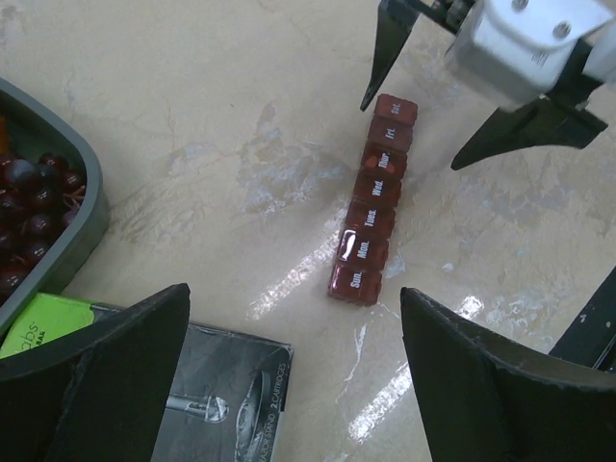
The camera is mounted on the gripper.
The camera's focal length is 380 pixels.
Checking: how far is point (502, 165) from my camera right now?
Point (502, 165) sits about 36.9 cm away.
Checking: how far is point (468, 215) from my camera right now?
Maybe 34.8 cm.
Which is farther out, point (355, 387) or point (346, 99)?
Farther: point (346, 99)
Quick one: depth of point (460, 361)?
Point (460, 361) sits about 8.9 cm away.
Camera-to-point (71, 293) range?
Approximately 29.8 cm.
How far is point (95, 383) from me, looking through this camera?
Depth: 8.2 cm.
